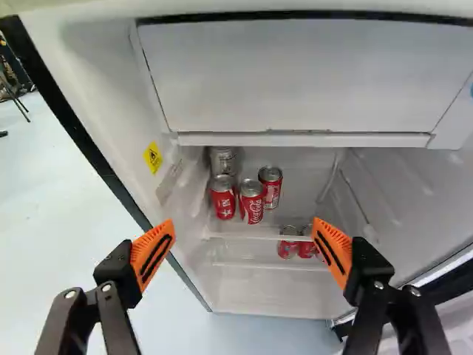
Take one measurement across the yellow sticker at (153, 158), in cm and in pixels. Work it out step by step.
Actual size: about 3.1 cm
Endpoints: (147, 146), (158, 168)
Size in the image = sqrt((158 - 147)^2 + (168 - 146)^2) = 25 px
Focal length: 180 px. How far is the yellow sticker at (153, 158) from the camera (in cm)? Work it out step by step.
Depth = focal length * actual size / size in the image = 180 * 3.1 / 25 = 22.3 cm
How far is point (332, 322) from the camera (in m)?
0.58
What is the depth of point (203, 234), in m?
0.41
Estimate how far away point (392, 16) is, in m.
0.14
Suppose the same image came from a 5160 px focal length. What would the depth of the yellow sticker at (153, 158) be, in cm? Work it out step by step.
Depth = focal length * actual size / size in the image = 5160 * 3.1 / 25 = 639.8 cm
